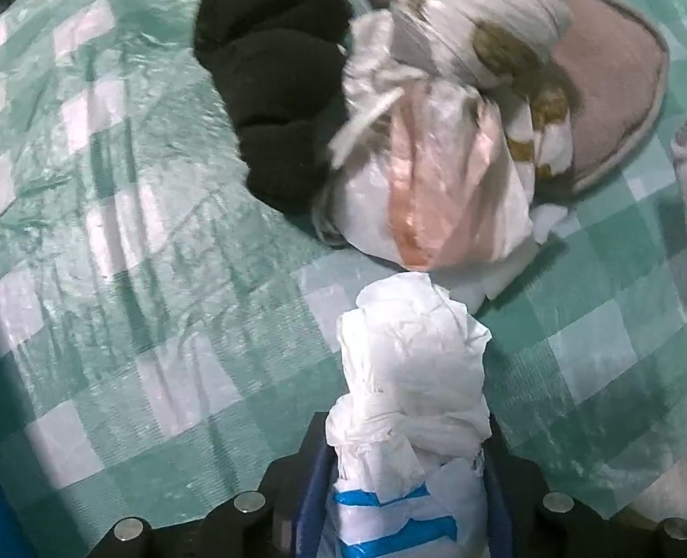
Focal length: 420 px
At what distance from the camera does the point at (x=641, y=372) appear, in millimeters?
135mm
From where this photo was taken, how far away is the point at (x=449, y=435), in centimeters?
8.6cm
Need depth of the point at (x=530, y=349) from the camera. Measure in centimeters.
13.6cm
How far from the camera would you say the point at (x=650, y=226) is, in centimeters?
14.3cm
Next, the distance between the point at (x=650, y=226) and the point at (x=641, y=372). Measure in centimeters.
6.4cm
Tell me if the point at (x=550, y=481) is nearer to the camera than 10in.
yes
